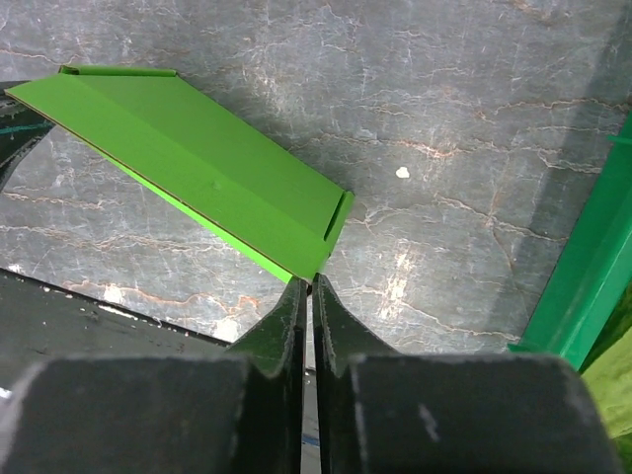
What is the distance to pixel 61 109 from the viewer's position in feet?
0.458

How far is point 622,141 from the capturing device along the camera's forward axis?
175 mm

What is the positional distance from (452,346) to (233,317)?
0.148m

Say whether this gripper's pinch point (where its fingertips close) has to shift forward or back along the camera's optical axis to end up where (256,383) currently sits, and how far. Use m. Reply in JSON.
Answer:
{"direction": "back", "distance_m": 0.110}

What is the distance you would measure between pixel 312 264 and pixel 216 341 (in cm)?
16.7

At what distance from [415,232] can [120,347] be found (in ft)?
0.777

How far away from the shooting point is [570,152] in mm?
199

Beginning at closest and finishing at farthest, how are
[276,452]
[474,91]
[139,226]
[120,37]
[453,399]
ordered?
[453,399] < [276,452] < [474,91] < [120,37] < [139,226]

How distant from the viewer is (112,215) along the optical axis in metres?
0.260

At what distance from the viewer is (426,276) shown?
23.5 centimetres

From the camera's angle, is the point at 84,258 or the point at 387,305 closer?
the point at 387,305

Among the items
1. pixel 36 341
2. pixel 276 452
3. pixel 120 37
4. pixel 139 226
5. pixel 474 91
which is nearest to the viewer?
pixel 276 452

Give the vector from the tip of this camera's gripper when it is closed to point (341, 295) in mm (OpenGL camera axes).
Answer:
(20, -19, -101)

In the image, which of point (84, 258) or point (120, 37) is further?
point (84, 258)

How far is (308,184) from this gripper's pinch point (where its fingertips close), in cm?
6.6

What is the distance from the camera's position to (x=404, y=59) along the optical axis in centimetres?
19.8

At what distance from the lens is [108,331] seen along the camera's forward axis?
0.963 ft

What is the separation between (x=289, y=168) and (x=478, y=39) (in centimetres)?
11.3

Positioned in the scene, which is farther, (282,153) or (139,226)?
(139,226)

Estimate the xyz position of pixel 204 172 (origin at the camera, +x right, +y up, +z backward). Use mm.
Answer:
(-43, 26, -153)

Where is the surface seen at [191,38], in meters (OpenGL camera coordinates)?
(-0.068, 0.111, -0.213)

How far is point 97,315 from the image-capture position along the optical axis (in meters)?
0.291

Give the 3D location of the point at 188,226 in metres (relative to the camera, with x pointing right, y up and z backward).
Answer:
(-0.083, 0.007, -0.253)

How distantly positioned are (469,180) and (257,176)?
118 millimetres

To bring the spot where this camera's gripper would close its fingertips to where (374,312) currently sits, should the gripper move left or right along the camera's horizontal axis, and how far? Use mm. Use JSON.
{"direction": "right", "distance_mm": 41}

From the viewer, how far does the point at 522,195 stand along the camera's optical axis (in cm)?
21.0

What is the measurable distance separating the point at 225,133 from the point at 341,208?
0.225 feet
